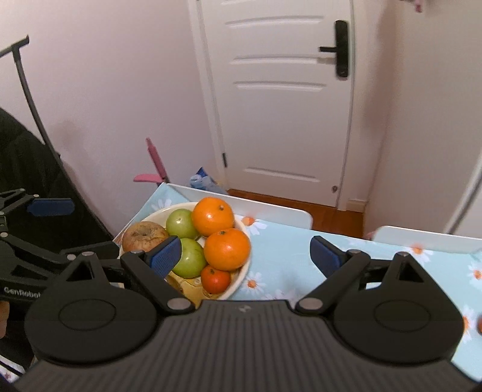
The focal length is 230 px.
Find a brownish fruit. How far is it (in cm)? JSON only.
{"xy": [144, 236], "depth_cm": 27.6}
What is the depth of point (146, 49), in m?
0.771
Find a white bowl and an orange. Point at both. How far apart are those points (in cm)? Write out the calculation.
White bowl: at (159, 216), depth ≈ 35.9 cm
Orange: at (226, 248), depth ≈ 24.9 cm
Difference in the image plane ≈ 12.4 cm
Depth difference = 35.9 - 24.9 = 11.0 cm
Straight-line distance = sqrt(difference in the image plane^2 + depth difference^2) = sqrt(12.4^2 + 11.0^2) = 16.6 cm
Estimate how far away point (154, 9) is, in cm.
71.9
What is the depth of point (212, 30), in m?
0.972
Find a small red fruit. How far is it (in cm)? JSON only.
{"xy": [214, 281], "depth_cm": 25.3}
